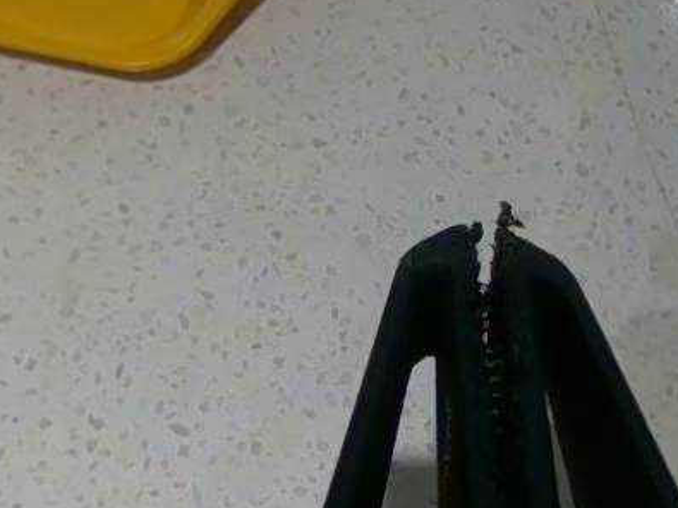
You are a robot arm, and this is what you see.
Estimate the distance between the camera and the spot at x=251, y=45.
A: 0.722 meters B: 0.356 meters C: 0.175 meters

B: 0.356 meters

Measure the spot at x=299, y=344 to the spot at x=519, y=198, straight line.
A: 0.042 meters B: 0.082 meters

B: 0.082 meters

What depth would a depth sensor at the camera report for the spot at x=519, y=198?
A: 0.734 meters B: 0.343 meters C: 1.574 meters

B: 0.343 meters

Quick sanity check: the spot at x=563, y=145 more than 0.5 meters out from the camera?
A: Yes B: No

B: No

